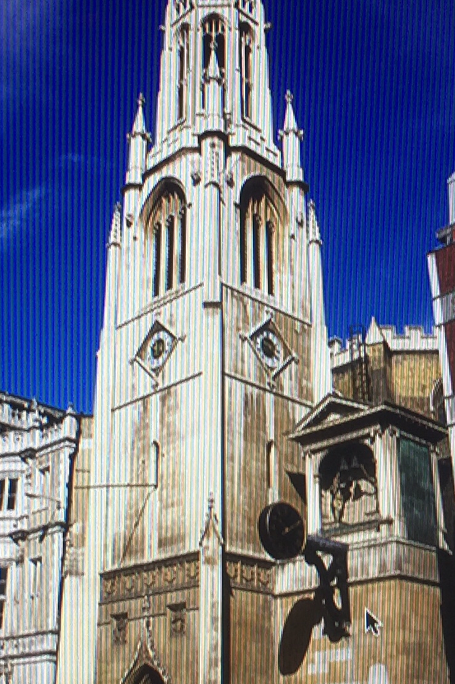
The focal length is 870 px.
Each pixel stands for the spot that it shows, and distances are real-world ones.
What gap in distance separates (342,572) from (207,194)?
20730 mm

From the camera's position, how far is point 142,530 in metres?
40.8

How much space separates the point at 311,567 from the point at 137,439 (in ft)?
37.2

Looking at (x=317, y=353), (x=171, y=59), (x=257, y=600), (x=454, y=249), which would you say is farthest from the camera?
(x=171, y=59)

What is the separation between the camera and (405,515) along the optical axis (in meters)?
35.0

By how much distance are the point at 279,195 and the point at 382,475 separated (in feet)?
66.9

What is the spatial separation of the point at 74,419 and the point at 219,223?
12.6 metres

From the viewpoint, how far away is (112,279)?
163 ft

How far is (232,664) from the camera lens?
35136mm

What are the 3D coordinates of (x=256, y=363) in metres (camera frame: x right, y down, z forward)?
(1.46, 1.07, 43.24)

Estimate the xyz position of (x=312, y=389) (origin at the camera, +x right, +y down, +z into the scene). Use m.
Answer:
(4.47, 2.53, 45.92)

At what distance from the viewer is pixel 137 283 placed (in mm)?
48519

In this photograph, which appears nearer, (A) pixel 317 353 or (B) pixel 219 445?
(B) pixel 219 445

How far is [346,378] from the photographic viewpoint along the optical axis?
5291 centimetres

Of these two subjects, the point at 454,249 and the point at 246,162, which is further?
the point at 246,162

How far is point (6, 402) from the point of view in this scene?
196ft

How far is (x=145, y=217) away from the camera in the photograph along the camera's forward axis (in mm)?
50017

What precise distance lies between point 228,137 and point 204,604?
84.0 ft

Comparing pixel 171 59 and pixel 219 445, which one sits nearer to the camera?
pixel 219 445

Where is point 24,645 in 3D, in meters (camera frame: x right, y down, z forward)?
(-9.77, 14.61, 41.48)

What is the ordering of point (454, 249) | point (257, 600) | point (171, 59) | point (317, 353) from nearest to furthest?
1. point (454, 249)
2. point (257, 600)
3. point (317, 353)
4. point (171, 59)

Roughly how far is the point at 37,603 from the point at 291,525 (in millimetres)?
13269

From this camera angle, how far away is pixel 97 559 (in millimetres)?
42018
